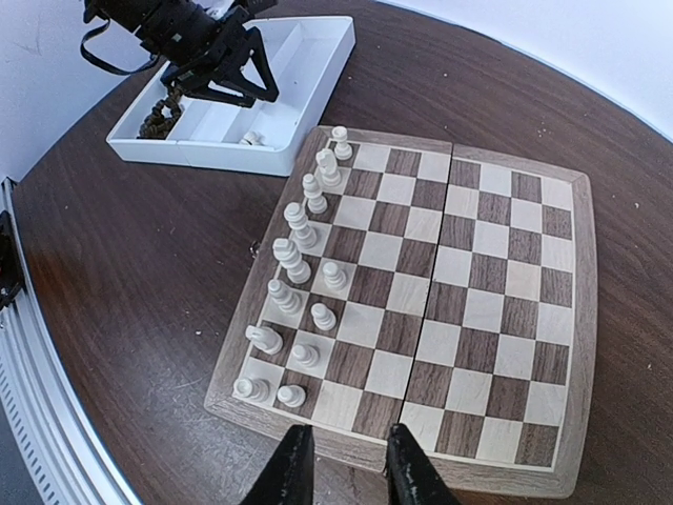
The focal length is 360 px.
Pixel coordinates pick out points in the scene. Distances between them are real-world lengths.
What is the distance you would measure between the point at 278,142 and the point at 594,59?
45.2cm

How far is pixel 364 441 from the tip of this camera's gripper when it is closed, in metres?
0.148

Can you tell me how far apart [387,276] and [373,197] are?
0.074 m

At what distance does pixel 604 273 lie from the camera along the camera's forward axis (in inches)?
10.60

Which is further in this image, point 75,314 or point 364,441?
point 75,314

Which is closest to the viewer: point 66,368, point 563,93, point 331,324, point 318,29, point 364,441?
point 364,441

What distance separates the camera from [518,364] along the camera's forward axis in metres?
0.227

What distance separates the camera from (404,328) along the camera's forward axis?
9.88 inches

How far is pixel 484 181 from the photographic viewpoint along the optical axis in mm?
298

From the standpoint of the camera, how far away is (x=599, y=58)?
1.171ft

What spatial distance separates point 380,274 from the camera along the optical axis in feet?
0.896

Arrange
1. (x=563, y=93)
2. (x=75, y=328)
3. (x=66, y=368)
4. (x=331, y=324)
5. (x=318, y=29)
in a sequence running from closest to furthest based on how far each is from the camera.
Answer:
(x=331, y=324) → (x=66, y=368) → (x=75, y=328) → (x=563, y=93) → (x=318, y=29)

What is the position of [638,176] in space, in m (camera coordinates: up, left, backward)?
(0.086, -0.346, -0.309)

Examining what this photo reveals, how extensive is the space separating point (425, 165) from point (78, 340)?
40.2 cm

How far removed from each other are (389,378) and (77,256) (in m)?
0.388

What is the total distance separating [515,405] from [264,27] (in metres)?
0.574

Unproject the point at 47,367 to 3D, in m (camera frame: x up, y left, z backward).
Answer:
(-0.134, 0.334, -0.294)

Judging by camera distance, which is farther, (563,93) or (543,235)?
(563,93)

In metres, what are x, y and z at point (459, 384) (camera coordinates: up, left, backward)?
(-0.094, -0.082, -0.228)

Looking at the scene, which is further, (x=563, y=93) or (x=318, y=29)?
(x=318, y=29)

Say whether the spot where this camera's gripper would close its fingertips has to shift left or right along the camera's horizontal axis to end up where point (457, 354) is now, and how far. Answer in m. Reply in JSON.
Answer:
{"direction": "right", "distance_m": 0.081}

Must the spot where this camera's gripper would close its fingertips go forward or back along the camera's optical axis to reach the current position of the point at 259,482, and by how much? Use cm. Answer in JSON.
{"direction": "back", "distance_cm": 2.9}

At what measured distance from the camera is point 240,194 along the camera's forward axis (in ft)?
1.178

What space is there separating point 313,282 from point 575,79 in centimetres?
45.5

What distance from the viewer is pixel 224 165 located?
36.4cm

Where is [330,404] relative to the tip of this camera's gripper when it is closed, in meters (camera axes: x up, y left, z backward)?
(-0.053, 0.009, -0.141)

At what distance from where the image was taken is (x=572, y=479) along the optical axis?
182mm
